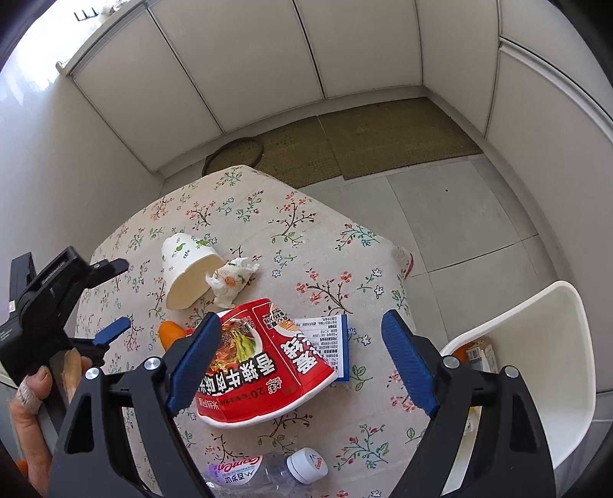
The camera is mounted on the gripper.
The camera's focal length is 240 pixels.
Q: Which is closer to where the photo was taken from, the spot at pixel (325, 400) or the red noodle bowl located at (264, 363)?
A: The red noodle bowl located at (264, 363) is closer to the camera.
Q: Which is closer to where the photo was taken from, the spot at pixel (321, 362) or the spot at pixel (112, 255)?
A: The spot at pixel (321, 362) is closer to the camera.
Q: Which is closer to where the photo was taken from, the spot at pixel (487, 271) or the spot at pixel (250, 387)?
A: The spot at pixel (250, 387) is closer to the camera.
